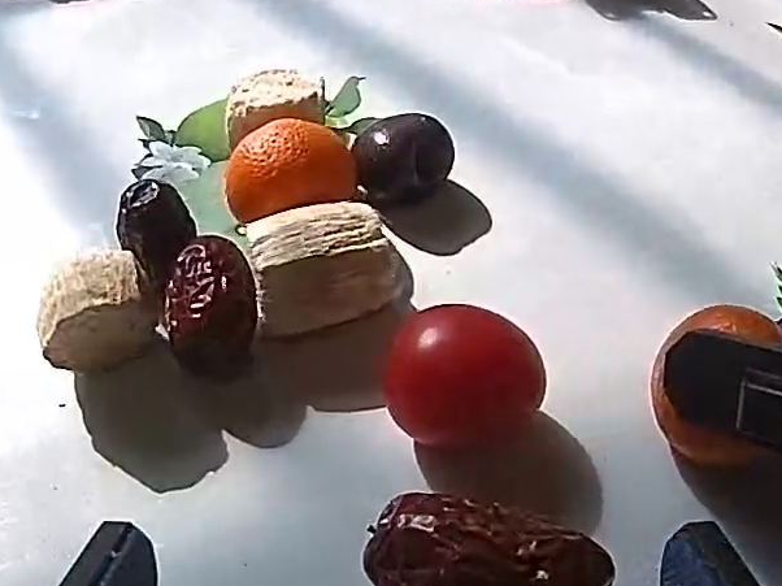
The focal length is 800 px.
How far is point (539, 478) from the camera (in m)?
0.163
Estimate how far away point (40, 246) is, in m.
0.198
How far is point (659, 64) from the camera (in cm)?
27.8
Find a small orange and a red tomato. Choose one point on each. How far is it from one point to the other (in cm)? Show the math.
Small orange: pixel (286, 164), depth: about 18.5 cm
Red tomato: pixel (460, 369), depth: about 15.2 cm
Gap across the image: about 6.0 cm
Depth gap = 18.5 - 15.2 = 3.3 cm
Total distance = sqrt(gap across the image^2 + depth gap^2) = sqrt(6.0^2 + 3.3^2) = 6.8 cm
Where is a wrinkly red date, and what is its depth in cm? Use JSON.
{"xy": [489, 574], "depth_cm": 12.6}
